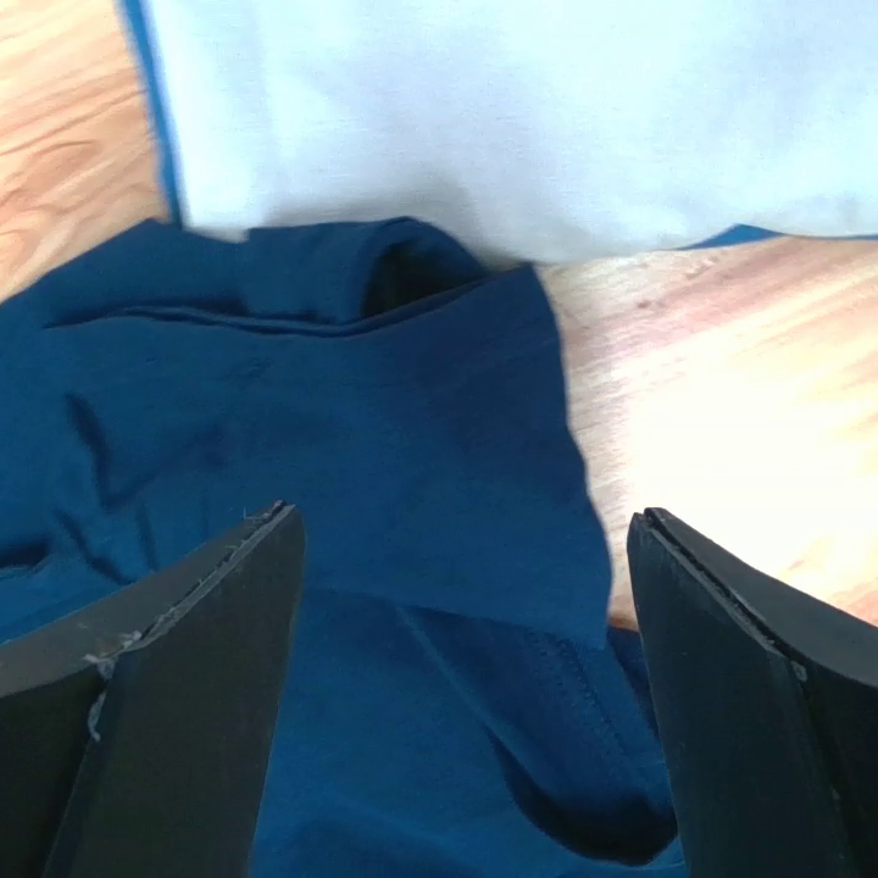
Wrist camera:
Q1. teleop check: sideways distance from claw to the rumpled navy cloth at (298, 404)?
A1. 5.2 centimeters to the left

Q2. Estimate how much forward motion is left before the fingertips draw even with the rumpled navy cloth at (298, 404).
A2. 8.4 centimeters

